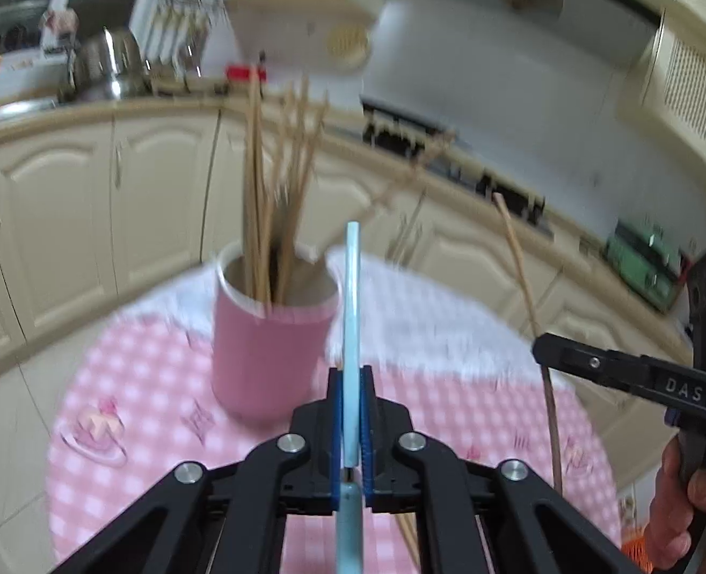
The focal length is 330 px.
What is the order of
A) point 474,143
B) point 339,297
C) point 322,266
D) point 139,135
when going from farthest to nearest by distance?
point 474,143
point 139,135
point 322,266
point 339,297

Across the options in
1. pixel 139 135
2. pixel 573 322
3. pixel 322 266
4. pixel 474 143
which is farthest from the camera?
pixel 474 143

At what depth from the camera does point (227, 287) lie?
6.95 inches

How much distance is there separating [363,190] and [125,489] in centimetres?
87.0

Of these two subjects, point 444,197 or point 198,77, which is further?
point 198,77

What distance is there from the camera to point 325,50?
1308mm

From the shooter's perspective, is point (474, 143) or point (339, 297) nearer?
point (339, 297)

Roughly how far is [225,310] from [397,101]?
4.592 feet

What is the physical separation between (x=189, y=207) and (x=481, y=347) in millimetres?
1189

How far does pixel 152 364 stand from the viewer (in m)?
0.231

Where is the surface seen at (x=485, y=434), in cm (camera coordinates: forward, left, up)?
(28.2, -13.0, -14.3)

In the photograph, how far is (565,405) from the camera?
35.1 cm

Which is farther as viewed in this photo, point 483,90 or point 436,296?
point 483,90

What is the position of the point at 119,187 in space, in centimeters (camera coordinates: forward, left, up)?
(83.2, 74.6, 32.4)

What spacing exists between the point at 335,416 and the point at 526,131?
1377 millimetres

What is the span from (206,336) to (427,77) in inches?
54.00

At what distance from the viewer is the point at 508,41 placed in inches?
37.49

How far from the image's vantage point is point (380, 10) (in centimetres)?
110.1

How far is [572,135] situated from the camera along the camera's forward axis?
3.243 feet

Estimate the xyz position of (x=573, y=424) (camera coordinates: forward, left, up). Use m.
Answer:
(0.325, -0.282, -0.172)

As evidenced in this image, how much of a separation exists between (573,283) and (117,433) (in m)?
0.900

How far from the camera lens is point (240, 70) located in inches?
53.94

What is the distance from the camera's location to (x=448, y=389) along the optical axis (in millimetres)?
320
